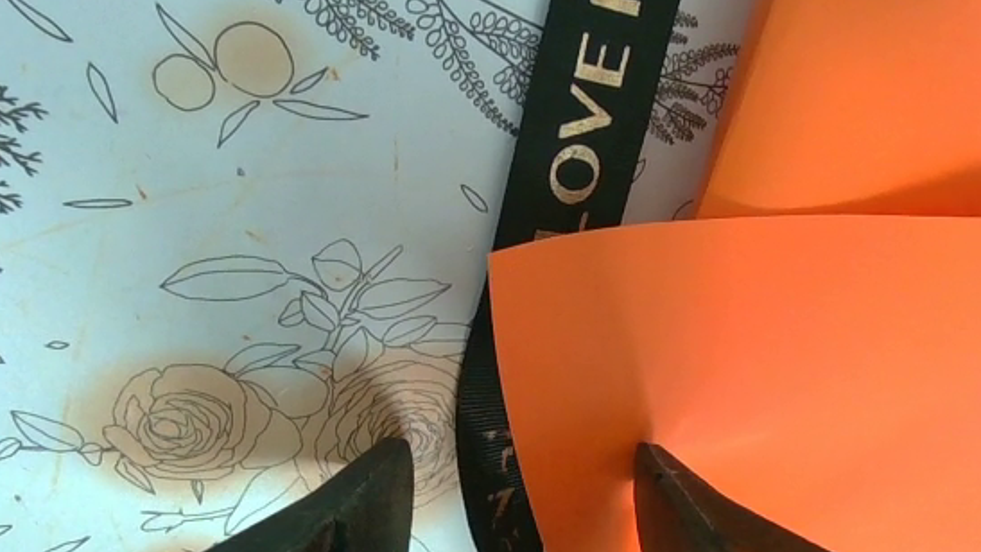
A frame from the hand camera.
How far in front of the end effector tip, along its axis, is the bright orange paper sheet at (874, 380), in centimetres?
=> 1.8cm ahead.
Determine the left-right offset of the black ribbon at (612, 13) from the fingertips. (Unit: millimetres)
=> 15mm to the right or so.
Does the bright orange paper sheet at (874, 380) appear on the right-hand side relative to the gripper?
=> Yes
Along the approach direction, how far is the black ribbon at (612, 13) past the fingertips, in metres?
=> About 0.045m, forward only.
